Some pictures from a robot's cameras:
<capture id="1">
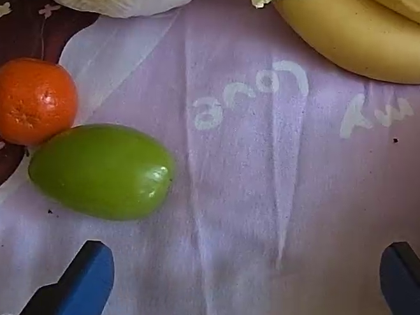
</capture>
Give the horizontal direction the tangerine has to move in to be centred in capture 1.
right
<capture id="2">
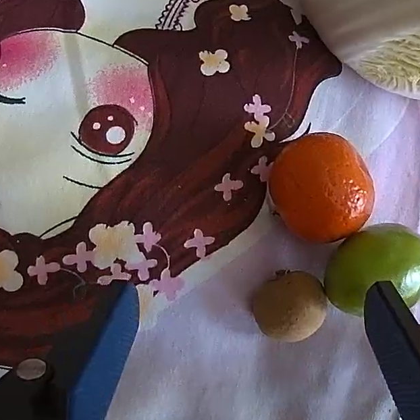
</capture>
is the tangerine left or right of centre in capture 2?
right
